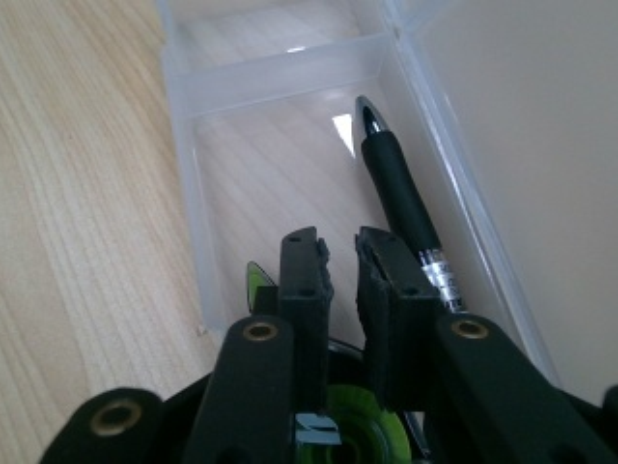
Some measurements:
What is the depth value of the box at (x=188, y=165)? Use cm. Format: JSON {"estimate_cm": 13.4}
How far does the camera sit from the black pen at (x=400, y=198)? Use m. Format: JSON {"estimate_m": 0.121}
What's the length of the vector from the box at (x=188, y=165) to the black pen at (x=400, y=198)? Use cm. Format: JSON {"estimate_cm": 6.7}
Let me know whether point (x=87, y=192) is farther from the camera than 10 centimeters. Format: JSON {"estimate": true}
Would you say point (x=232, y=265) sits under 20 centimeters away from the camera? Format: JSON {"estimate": true}
